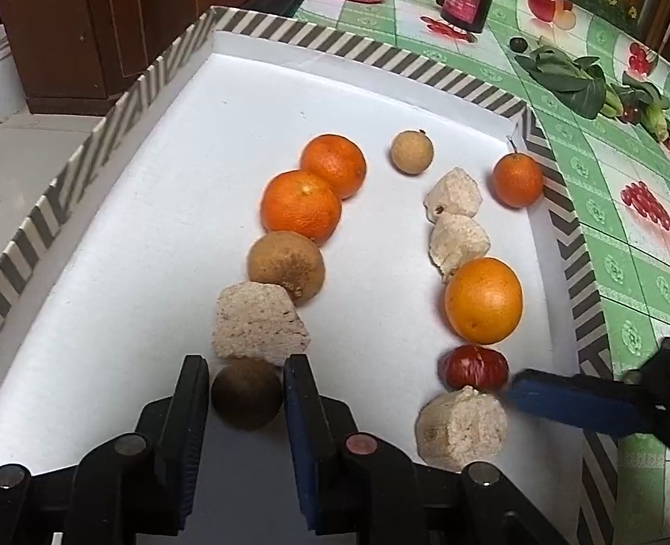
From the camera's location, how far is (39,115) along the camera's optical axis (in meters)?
1.253

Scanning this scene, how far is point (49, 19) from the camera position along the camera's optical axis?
936 mm

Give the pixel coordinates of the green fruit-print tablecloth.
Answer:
[661,239]

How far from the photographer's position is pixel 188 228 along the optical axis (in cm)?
16.1

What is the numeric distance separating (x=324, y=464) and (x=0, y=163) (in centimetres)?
163.0

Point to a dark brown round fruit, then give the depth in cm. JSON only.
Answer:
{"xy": [246, 396], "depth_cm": 11.0}

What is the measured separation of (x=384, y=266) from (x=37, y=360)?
144 mm

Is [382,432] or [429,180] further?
[429,180]

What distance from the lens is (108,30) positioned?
1051 mm

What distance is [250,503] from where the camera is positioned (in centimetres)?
11.3

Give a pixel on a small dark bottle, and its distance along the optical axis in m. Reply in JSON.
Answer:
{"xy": [466, 2], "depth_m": 0.392}

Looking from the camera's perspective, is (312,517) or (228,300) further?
(228,300)

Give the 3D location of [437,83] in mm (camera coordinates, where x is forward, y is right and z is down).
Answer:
(246, 73, -123)

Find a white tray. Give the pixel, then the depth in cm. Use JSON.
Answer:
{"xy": [106, 140], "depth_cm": 14.0}

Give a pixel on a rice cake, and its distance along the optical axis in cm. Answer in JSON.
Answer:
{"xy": [258, 322], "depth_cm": 12.8}

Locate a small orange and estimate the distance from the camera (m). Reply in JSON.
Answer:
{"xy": [517, 180], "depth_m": 0.209}

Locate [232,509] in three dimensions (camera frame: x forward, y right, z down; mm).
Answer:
(111, -29, 76)

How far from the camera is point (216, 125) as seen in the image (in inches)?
7.91

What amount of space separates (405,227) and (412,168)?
0.120ft

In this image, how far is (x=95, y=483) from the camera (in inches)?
2.31

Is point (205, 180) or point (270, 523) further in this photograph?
point (205, 180)

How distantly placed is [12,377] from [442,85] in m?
0.284

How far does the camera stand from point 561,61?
1.201 feet
